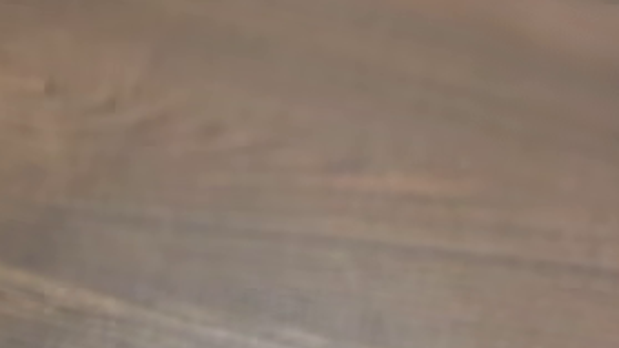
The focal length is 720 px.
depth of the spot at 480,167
Its depth is about 45.9 cm.

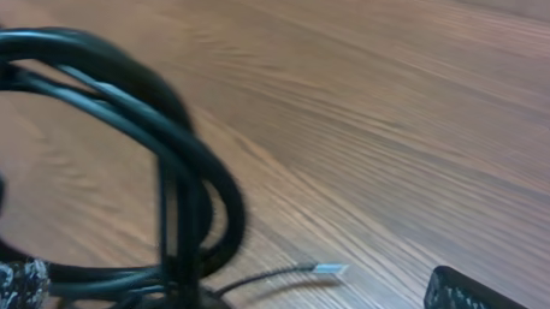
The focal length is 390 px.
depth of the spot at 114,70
Its depth is about 9.6 cm.

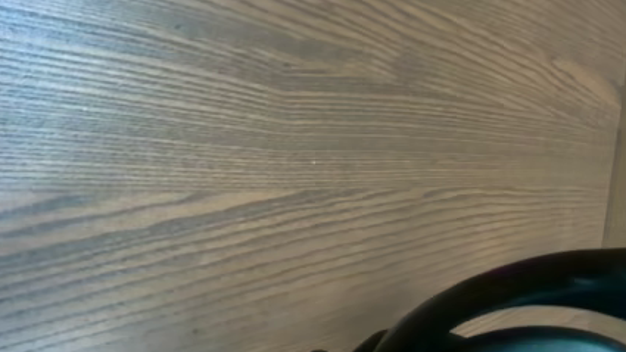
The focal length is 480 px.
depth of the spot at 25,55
Its depth is about 25.5 cm.

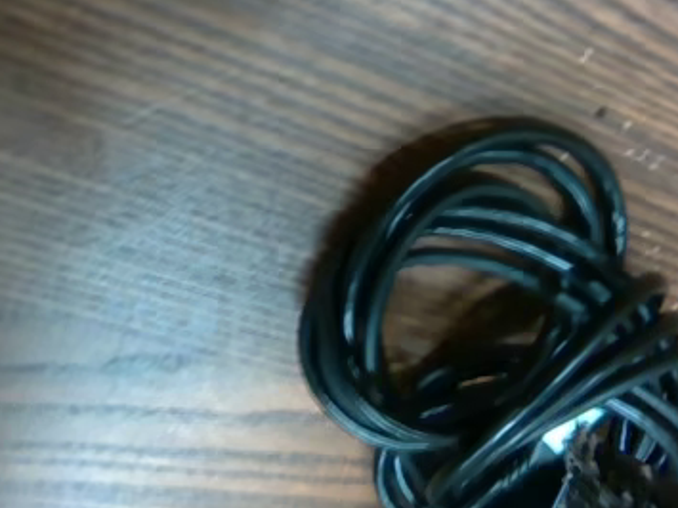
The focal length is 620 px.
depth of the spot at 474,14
Its depth is about 12.2 cm.

